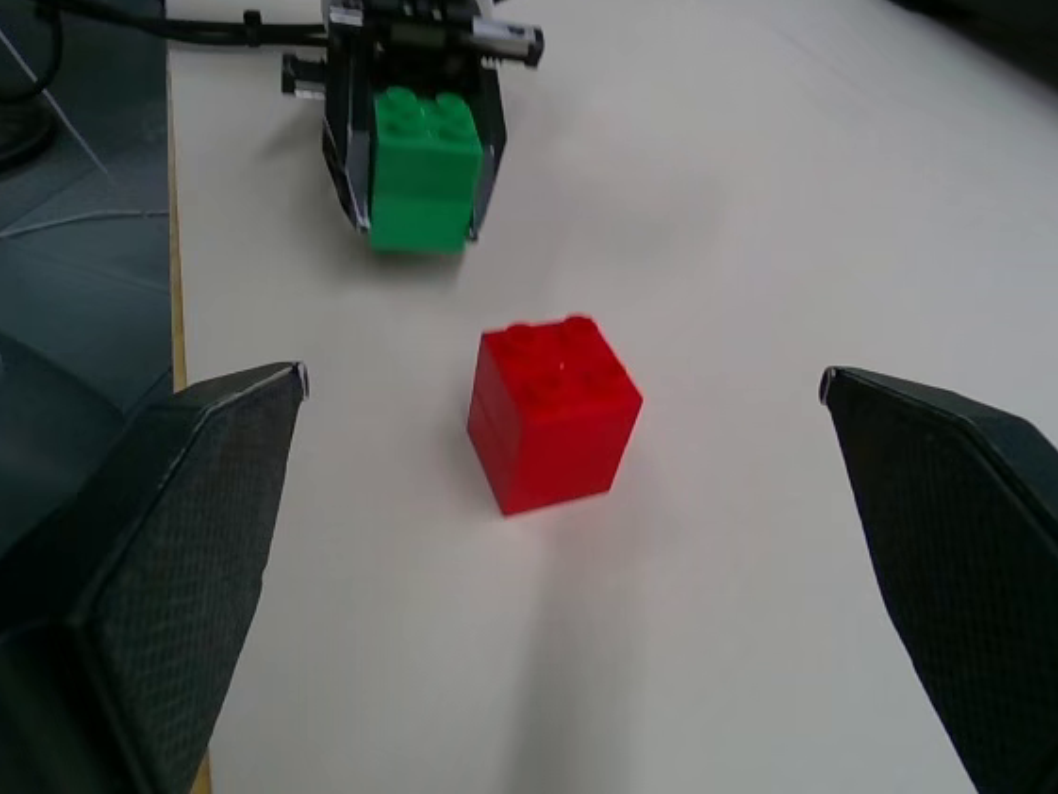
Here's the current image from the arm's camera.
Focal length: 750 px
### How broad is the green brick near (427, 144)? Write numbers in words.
three centimetres

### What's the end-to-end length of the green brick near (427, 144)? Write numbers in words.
five centimetres

